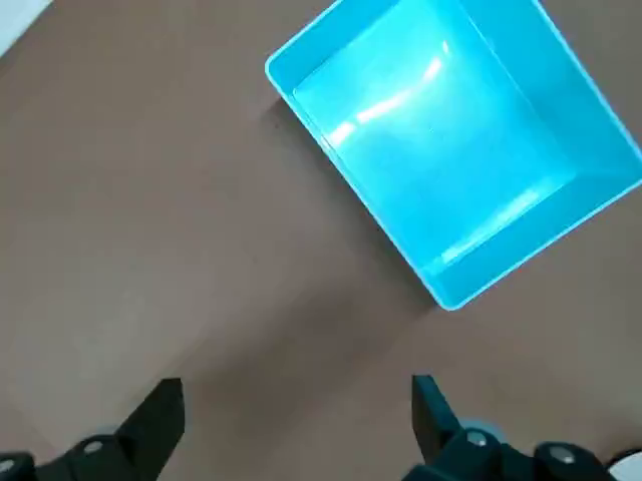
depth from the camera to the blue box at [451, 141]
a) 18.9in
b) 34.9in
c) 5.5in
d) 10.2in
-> a
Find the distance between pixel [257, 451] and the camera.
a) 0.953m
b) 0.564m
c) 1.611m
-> b
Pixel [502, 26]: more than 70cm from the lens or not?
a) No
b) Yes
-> a
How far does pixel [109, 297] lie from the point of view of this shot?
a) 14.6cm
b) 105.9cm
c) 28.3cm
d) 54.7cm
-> d
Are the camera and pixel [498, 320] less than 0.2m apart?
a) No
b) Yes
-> a
